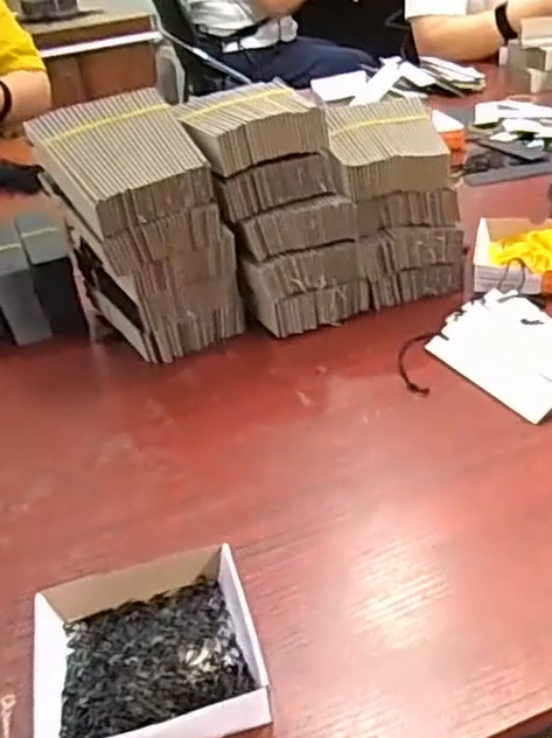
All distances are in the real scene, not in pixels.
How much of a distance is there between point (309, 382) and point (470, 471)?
16.0 cm

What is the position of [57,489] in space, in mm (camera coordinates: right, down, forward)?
(-144, 80, 519)

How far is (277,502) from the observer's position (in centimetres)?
48.8

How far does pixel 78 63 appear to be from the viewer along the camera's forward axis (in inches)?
77.61

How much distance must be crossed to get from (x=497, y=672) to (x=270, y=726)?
113 mm

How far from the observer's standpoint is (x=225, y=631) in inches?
16.02

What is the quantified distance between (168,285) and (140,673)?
1.050 ft

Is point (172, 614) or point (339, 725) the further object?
point (172, 614)

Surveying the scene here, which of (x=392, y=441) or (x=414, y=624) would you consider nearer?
(x=414, y=624)

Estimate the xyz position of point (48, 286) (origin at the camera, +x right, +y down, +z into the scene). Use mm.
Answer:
(-202, -73, 700)

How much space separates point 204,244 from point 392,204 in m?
0.167

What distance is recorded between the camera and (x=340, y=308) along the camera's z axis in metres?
0.680

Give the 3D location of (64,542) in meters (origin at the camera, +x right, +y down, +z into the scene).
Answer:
(-0.127, 0.105, 0.472)

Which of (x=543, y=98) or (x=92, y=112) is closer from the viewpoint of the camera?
(x=92, y=112)

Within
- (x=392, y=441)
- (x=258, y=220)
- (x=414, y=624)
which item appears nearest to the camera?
(x=414, y=624)

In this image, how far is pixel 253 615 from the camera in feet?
1.347

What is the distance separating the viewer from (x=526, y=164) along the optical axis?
3.224ft

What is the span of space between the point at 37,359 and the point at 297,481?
28.6cm

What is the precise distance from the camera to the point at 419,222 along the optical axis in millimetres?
661

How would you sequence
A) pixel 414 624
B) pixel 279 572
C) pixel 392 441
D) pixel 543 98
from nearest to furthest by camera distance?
pixel 414 624, pixel 279 572, pixel 392 441, pixel 543 98

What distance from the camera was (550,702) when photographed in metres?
0.357

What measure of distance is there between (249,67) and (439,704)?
2439 mm

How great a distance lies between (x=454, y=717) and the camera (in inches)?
13.96
